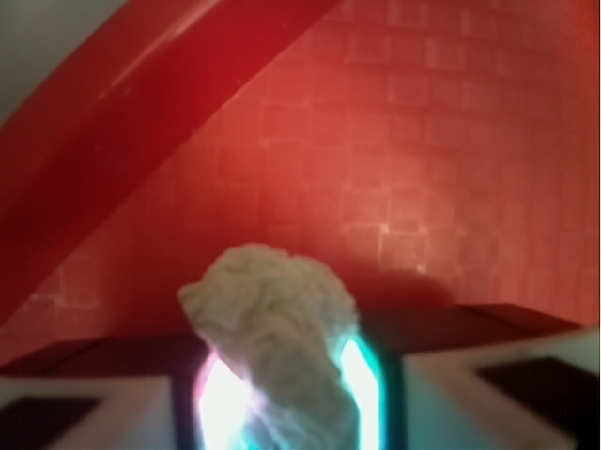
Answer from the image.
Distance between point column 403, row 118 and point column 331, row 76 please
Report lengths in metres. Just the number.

0.019

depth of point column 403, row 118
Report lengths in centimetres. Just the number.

6.8

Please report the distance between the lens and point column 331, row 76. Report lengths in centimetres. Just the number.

6.7

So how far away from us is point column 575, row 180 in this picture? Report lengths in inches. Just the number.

2.8

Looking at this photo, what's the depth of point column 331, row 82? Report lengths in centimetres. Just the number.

6.7

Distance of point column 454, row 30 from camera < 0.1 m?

yes

